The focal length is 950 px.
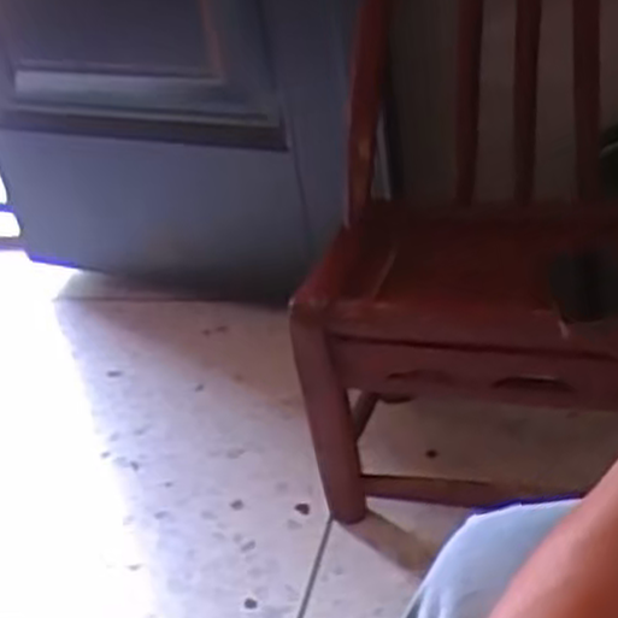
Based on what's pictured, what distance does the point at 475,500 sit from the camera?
1.031m

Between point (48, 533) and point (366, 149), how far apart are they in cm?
62.5

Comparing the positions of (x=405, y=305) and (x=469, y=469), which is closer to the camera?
(x=405, y=305)

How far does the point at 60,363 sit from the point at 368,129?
0.724m

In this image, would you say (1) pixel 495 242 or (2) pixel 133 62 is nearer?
(1) pixel 495 242

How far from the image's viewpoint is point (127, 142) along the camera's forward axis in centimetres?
147.8

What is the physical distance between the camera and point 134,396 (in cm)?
139.0

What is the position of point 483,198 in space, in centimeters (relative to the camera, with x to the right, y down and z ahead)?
(20.4, -12.8, 111.6)

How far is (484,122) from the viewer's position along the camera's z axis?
110.2cm

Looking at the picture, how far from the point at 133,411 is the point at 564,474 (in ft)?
2.003

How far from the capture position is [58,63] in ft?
5.199

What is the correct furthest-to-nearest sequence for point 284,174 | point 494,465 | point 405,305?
point 284,174 > point 494,465 > point 405,305

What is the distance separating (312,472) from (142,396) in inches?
12.70

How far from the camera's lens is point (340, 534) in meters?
1.067

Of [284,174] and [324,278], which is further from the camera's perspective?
[284,174]

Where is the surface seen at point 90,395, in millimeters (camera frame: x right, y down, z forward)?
(-316, 129, 1421)

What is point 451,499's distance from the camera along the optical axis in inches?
40.95

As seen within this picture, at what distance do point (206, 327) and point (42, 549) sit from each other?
0.468 metres

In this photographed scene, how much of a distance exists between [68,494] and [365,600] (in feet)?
1.591

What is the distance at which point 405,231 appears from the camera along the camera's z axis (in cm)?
106.0

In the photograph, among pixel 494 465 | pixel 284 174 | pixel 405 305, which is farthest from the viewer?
pixel 284 174

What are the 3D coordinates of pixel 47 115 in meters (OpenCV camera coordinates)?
(-0.415, -0.306, 1.618)

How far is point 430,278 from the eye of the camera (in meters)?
1.005
